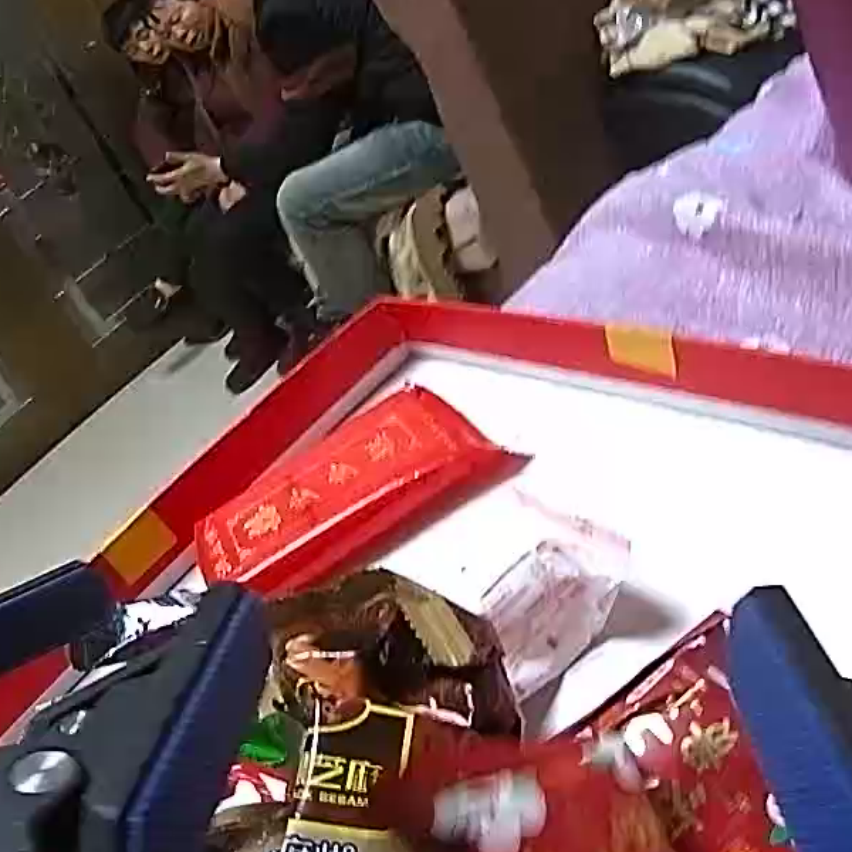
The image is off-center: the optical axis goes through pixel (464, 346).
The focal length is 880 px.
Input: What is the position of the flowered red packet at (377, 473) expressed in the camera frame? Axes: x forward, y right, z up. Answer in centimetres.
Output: (26.9, -3.5, -3.2)
